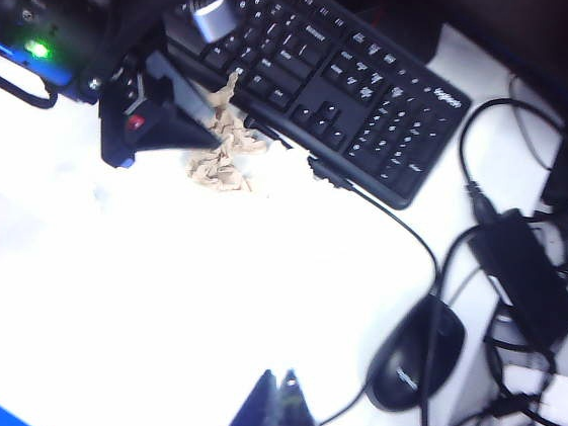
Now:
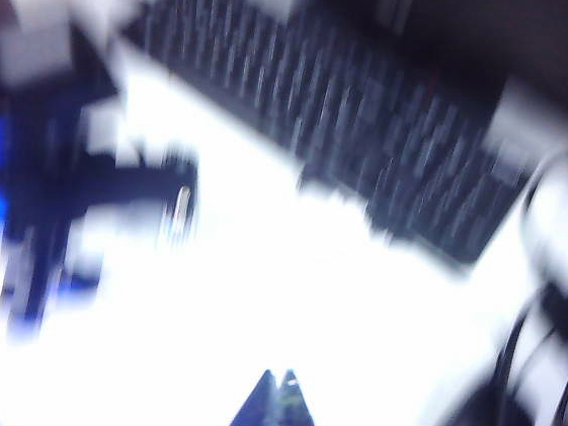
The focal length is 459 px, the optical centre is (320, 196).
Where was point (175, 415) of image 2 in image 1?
[128, 362]
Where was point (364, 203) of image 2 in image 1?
[306, 154]
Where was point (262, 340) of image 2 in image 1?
[211, 287]
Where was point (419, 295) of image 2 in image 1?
[360, 238]
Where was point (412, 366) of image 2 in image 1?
[355, 302]
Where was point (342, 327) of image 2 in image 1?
[288, 270]
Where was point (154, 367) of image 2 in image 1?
[104, 319]
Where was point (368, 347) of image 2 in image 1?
[313, 287]
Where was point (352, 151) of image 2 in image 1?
[292, 102]
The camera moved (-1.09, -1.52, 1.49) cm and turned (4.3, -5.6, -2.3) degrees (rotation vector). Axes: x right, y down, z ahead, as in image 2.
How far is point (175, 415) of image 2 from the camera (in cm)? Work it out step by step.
Same point in image 1: (128, 362)
Lens distortion: small
Corrected for the turn = (128, 362) rotated by (-4.3, 5.6, 2.3) degrees = (167, 388)
Disparity in y = 388 - 415 = -27 px
Pixels from centre = 388 - 196 = 192 px
Depth = (focal length × move down - pixels from centre × move ahead) / disparity = (459 × (-1.52) - 192 × 1.49) / (-27) = (-697.68 - 286.08) / (-27) = -983.76 / (-27) = 36.4 cm
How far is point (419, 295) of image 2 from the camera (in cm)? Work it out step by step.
Same point in image 1: (360, 238)
Lens distortion: small
Corrected for the turn = (360, 238) rotated by (-4.3, 5.6, 2.3) degrees = (404, 276)
Disparity in y = 276 - 295 = -19 px
Pixels from centre = 276 - 196 = 80 px
Depth = (focal length × move down - pixels from centre × move ahead) / disparity = (459 × (-1.52) - 80 × 1.49) / (-19) = (-697.68 - 119.2) / (-19) = -816.88 / (-19) = 43.0 cm
